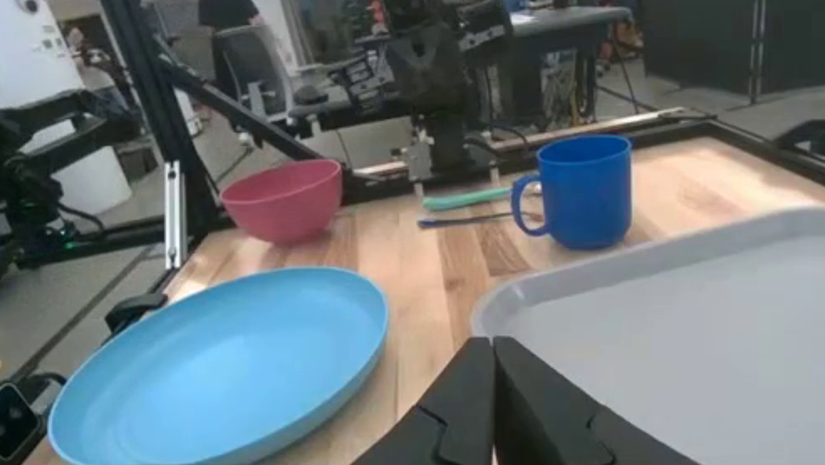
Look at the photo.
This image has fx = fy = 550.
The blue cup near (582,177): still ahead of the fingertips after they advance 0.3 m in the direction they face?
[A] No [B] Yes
[B] Yes
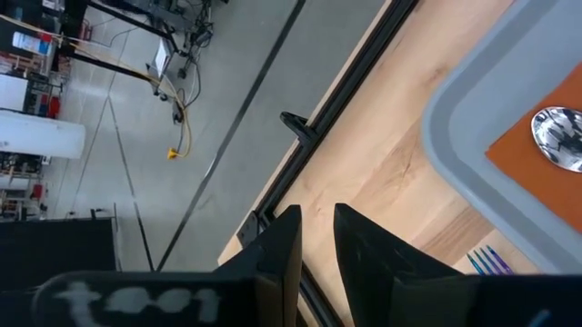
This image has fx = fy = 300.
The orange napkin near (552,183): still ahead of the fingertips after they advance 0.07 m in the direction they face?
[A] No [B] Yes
[B] Yes
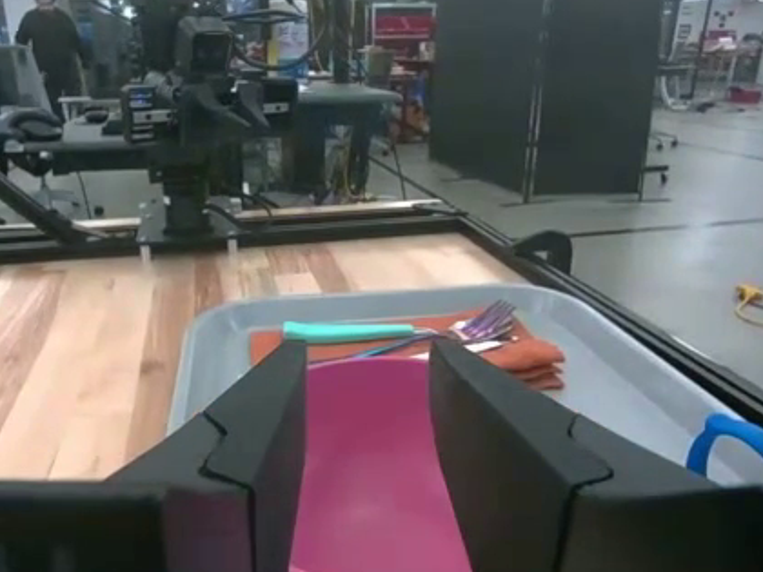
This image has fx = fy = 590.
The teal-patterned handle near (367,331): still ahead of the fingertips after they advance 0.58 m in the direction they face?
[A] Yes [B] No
[B] No
